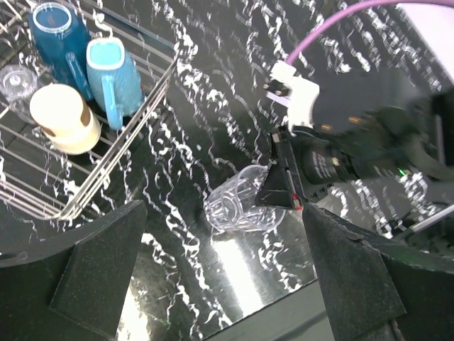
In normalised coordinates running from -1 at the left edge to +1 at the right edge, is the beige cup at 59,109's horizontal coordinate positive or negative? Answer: Negative.
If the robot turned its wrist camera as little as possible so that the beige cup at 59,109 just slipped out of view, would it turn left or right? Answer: Right.
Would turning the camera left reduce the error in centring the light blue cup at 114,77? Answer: Yes.
